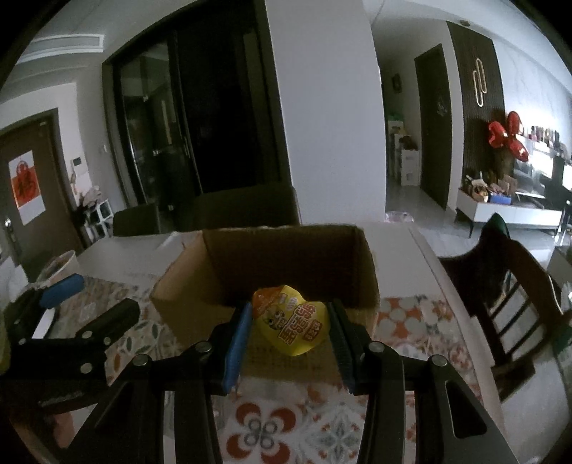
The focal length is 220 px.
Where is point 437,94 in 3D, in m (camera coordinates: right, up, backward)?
(1.833, 1.886, -1.771)

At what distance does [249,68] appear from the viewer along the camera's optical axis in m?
1.08

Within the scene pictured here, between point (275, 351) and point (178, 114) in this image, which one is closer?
point (275, 351)

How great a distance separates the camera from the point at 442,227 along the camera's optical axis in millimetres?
1891

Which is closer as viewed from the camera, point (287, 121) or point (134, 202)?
point (287, 121)

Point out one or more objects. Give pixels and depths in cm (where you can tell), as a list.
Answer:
- wooden chair (507, 285)
- open cardboard box (286, 257): 31.1 cm
- yellow snack pouch (290, 324): 10.6 cm

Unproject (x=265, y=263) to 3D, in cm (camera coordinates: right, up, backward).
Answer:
(-3.5, -2.6, -32.2)

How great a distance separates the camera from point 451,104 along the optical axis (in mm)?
1541

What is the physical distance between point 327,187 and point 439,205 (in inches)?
78.53

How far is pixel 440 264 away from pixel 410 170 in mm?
3130

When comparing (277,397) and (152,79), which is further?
(152,79)

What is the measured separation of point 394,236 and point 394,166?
10.536 feet

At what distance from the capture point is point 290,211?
663 millimetres

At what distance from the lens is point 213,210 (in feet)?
2.30

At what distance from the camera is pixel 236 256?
1.065ft

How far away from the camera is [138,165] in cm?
152.1

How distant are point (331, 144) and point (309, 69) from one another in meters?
0.48

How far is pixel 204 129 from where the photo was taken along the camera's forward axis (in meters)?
1.34
